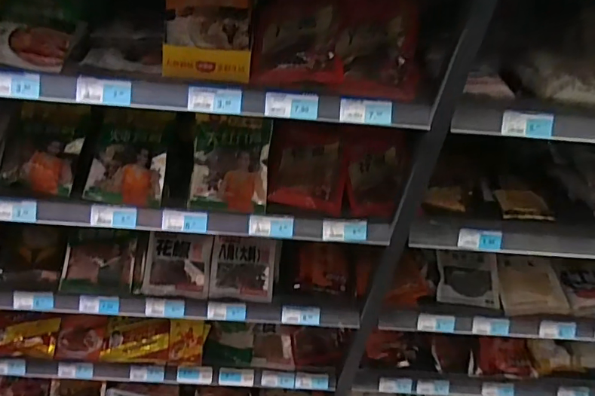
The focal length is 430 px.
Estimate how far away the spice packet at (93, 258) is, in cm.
87.8
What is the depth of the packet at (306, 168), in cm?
81.7
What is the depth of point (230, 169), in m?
0.749
